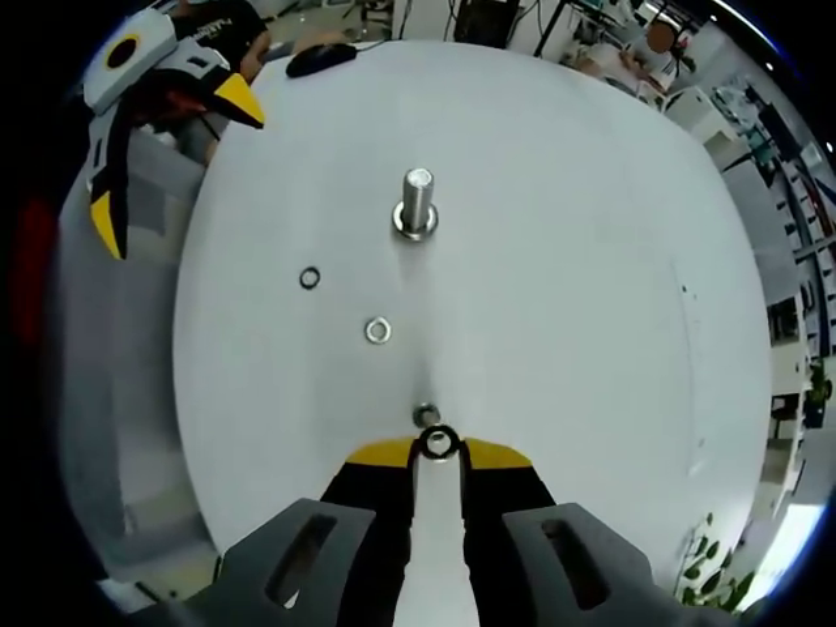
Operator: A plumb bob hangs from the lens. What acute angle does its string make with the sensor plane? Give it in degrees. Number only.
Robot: 78
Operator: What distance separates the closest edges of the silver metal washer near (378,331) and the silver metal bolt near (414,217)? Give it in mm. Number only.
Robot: 62
